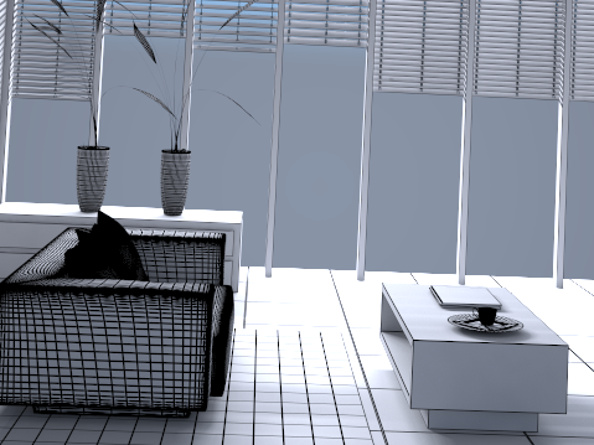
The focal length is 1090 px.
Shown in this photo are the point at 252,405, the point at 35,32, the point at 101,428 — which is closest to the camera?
the point at 101,428

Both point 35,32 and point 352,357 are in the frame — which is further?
point 35,32

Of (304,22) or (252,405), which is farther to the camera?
(304,22)

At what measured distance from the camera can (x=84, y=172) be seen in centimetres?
744

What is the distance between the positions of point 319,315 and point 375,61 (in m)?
2.06

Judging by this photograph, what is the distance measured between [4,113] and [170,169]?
1.31 m

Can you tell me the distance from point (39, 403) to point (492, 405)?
6.06 feet

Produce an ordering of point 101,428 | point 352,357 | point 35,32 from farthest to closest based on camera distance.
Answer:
point 35,32
point 352,357
point 101,428

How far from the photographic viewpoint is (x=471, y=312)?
17.2 feet

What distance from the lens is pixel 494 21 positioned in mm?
7908

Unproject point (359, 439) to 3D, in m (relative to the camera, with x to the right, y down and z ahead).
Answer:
(0.25, 0.85, 4.65)

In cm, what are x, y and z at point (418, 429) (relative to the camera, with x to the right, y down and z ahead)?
(51, 84, 481)

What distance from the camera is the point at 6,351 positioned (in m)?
4.63

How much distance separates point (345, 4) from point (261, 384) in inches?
136

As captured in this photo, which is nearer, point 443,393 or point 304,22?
point 443,393

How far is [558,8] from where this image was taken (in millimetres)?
7922

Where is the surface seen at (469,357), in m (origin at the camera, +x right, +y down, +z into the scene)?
(0.71, 0.54, 4.69)

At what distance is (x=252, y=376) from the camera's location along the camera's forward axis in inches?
216

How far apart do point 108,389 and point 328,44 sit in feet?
12.7

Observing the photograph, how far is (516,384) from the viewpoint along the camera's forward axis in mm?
4713

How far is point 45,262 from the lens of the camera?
5.10 metres

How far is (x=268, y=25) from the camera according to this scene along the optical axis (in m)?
7.85

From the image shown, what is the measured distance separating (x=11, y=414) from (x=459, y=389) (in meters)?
1.84
